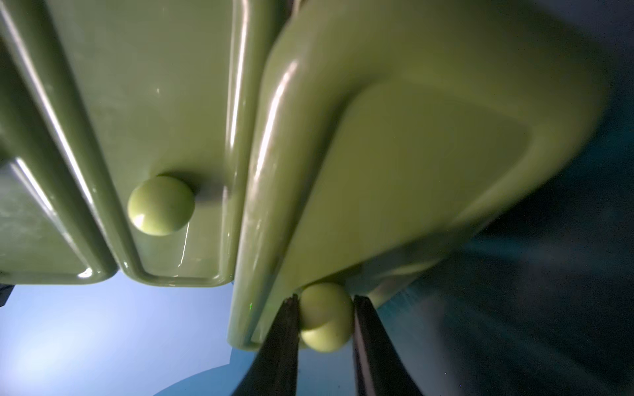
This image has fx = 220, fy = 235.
Depth estimate for the bottom drawer knob at (x=326, y=318), please. No need to be exact. Use a full sentence.
The bottom drawer knob at (x=326, y=318) is at a depth of 3 inches.
Which is the far one, the surface at (x=211, y=247) or the surface at (x=178, y=127)? Use a full sentence.
Of the surface at (x=211, y=247) and the surface at (x=178, y=127), the one sitting further away is the surface at (x=211, y=247).
Find the distance between the surface at (x=244, y=173) and the camera. No need to be exact. Use a full sentence.
Seen from the camera, the surface at (x=244, y=173) lies at a depth of 4 inches.
Tell me how far into the scene the surface at (x=190, y=372) sits, measured from the camera. No need to be exact. Use a full sentence.
In this image, the depth of the surface at (x=190, y=372) is roughly 25 inches.
Is the surface at (x=474, y=105) farther from the camera than the surface at (x=170, y=375), or is it the other way around? Use a full sentence.
Of the surface at (x=474, y=105) and the surface at (x=170, y=375), the more distant from the viewpoint is the surface at (x=170, y=375).
What depth would a depth sensor at the camera report for the surface at (x=240, y=376)? No need to be exact. Use a full sentence.
In camera coordinates, the surface at (x=240, y=376) has a depth of 26 inches.
